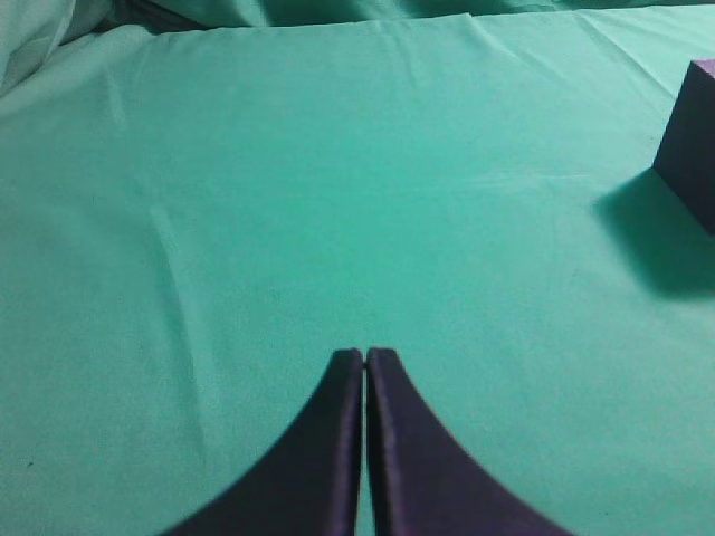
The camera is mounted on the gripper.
would 30 centimeters of forward travel leave the gripper short of the cube seen at (693, 139)
[A] Yes
[B] No
Answer:
B
If I want the fingers aimed exactly at the cube seen at (693, 139), how do I shift them without going forward?
[A] 21 centimeters to the left; 1 centimeter up
[B] 21 centimeters to the right; 1 centimeter up
Answer:
B
